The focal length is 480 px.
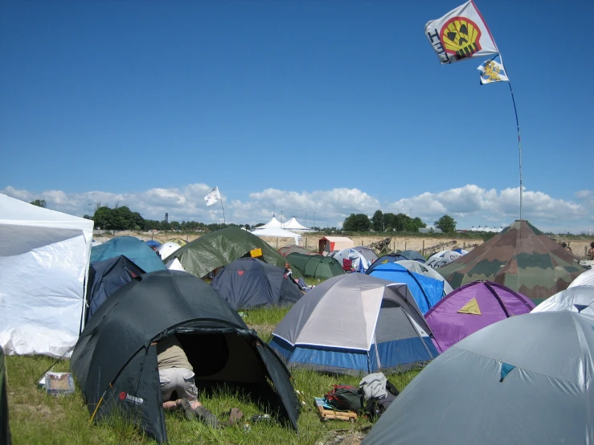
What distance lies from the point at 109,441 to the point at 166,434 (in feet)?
1.92

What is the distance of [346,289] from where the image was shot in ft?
27.1

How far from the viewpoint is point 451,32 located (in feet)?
39.8

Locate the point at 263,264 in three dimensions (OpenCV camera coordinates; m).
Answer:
(-1.02, 1.28, 14.53)

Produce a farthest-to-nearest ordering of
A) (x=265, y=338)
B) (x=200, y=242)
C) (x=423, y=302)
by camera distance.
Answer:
(x=200, y=242)
(x=423, y=302)
(x=265, y=338)

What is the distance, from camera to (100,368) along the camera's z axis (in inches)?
231

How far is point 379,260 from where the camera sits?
69.9 ft

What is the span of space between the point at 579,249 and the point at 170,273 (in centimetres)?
5418

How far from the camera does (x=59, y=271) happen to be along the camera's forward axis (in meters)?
8.65

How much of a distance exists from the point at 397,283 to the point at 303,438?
12.2 ft

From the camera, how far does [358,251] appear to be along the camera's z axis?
2806 cm

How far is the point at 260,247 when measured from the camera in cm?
1855

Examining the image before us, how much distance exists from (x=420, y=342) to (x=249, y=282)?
21.8ft

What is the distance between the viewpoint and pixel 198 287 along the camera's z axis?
7.02m

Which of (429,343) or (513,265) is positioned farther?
(513,265)

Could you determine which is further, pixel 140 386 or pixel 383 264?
pixel 383 264

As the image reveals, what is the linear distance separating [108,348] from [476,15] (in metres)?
11.4

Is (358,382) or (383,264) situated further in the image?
(383,264)

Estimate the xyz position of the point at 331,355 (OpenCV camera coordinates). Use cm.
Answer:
(56, 214, 771)

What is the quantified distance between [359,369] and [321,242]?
27.1 m

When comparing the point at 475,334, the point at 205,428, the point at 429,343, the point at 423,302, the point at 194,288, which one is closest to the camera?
the point at 475,334

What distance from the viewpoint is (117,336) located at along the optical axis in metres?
6.04

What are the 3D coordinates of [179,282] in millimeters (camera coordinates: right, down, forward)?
(-1706, 871, 6977)
